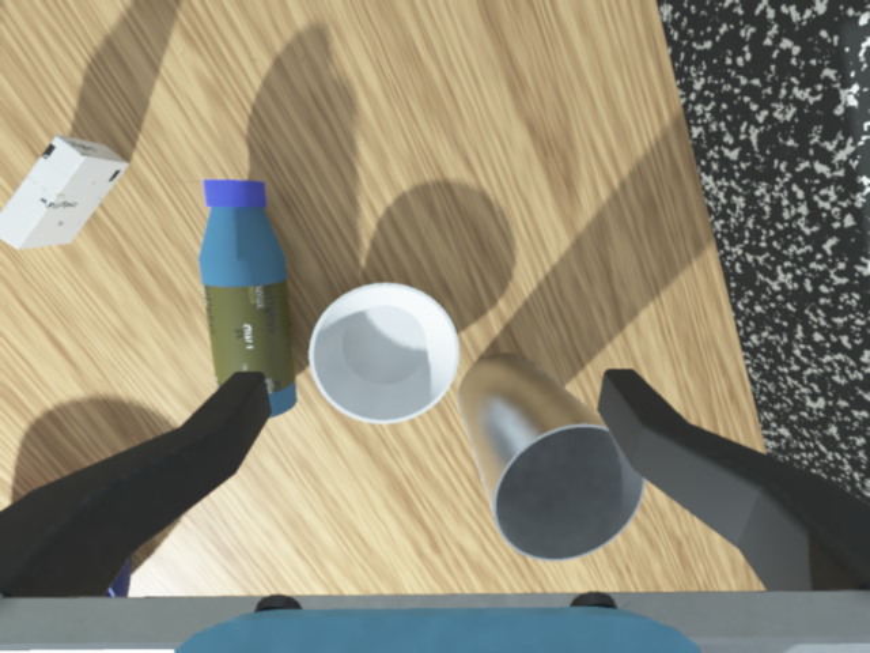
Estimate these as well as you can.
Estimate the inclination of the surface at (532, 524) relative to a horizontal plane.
roughly 87 deg
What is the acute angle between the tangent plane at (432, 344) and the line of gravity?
roughly 40 deg
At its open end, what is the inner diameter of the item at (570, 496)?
roughly 7.4cm
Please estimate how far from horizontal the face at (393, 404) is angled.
roughly 54 deg
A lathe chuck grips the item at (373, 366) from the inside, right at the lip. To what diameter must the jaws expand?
roughly 8.6cm
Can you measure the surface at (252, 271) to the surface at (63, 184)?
roughly 9.2cm
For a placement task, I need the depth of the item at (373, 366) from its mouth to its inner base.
roughly 2.1cm
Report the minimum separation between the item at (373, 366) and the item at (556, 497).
roughly 1.5cm
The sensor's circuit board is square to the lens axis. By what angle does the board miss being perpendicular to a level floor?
roughly 72 deg
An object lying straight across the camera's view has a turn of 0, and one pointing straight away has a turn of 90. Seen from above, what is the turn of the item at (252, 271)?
roughly 89 deg
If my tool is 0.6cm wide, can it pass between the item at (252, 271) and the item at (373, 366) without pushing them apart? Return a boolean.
true
